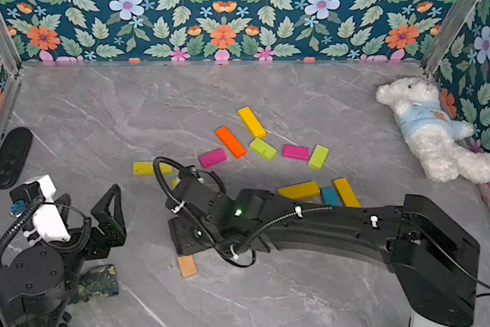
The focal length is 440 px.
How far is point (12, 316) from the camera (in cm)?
47.8
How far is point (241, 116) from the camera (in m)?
1.100
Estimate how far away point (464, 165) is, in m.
0.936
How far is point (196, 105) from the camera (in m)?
1.137
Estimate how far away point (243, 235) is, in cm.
59.2
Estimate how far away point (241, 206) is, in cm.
62.1
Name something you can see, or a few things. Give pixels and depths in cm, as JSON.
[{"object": "floral patterned pouch", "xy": [106, 281], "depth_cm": 83.4}, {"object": "yellow block at back", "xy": [250, 120], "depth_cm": 109.3}, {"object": "black oval case", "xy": [12, 154], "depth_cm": 100.8}, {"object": "white teddy bear", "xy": [421, 114], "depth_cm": 99.2}]
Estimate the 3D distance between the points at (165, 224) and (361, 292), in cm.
41.1
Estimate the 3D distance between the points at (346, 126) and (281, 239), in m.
0.611
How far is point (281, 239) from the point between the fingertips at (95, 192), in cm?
29.4
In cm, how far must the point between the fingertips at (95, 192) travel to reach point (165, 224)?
29.7
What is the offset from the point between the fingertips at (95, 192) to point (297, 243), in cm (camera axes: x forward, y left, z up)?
-12.7, -28.5, -3.9
